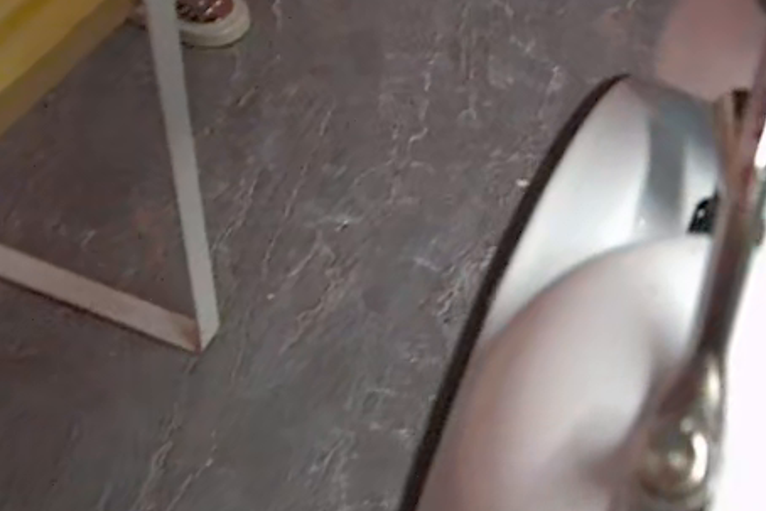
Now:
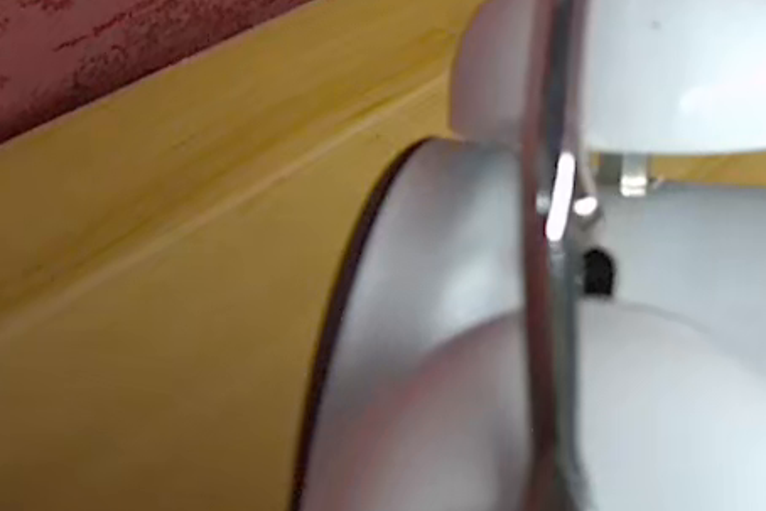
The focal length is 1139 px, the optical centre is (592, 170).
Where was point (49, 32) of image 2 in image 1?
out of view
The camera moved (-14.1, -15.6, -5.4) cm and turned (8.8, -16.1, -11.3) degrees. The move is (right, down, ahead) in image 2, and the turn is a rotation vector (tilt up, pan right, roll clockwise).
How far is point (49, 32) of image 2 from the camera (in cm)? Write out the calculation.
Same point in image 1: out of view, so can't triangulate
Depth by eye ≈ 47.1 cm
